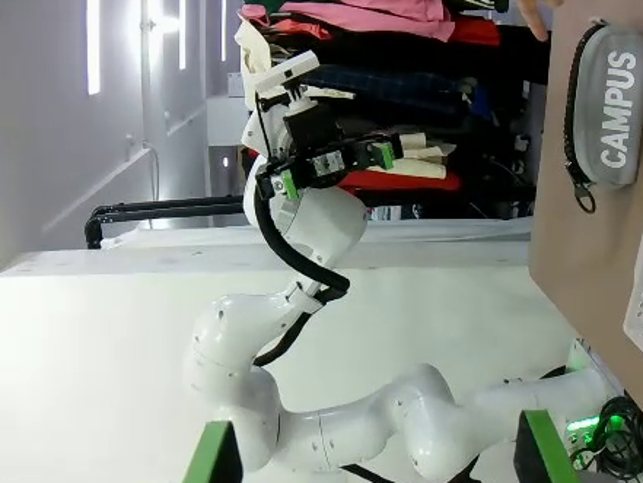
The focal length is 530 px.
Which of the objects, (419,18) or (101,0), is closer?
(419,18)

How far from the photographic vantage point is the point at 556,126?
31.69 inches

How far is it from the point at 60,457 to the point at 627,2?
2.503 meters

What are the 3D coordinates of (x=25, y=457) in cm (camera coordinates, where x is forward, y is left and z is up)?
(204.1, 138.7, -95.5)

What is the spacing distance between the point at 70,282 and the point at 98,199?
1.163m

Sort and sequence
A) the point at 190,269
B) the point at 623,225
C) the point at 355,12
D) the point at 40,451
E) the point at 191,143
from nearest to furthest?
the point at 623,225 → the point at 355,12 → the point at 190,269 → the point at 40,451 → the point at 191,143

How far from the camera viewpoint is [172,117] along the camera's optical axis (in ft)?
14.200

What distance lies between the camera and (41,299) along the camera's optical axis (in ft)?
5.916

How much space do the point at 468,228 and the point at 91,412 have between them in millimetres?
1759

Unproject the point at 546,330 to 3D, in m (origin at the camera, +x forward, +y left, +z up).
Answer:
(1.920, -0.872, -0.341)

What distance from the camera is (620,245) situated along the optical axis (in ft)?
2.081

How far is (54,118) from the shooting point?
2316 millimetres

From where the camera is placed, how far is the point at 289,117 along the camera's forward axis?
22.64 inches

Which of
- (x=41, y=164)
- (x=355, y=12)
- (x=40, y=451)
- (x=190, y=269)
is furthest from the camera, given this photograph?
(x=41, y=164)

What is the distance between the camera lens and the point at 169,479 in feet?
6.852

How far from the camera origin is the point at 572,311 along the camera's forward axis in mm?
773

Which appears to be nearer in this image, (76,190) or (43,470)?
(43,470)

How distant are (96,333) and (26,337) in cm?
32.2

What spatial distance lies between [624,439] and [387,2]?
4.505 ft

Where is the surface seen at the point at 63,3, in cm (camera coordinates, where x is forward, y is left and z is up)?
(228.1, 131.6, 120.3)

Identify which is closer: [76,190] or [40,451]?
[40,451]

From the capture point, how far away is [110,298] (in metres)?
1.810

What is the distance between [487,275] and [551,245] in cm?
101.0
